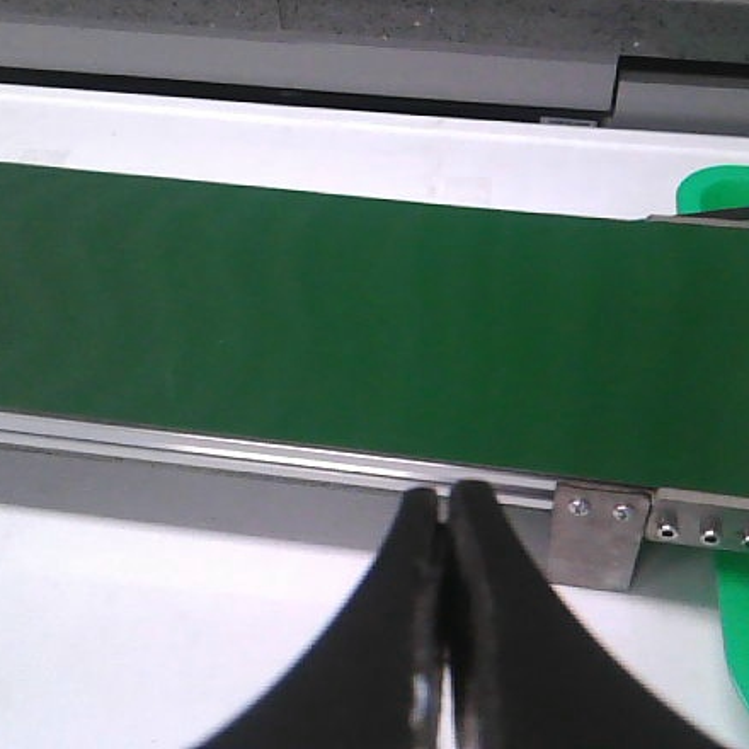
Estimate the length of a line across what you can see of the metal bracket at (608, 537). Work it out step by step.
Real size ≈ 3.3 cm
Edges: (550, 529), (640, 542)
Size in pixels = √((640 − 550)² + (542 − 529)²) = 91 px
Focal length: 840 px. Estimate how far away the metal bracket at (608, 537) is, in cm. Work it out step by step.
Depth = focal length × real size ÷ size in pixels = 840 × 3.3 ÷ 91 = 30.5 cm
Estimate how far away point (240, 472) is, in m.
0.32
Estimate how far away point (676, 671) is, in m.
0.32
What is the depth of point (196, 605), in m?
0.33
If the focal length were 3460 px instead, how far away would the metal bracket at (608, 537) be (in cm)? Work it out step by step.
Depth = focal length × real size ÷ size in pixels = 3460 × 3.3 ÷ 91 = 125.5 cm
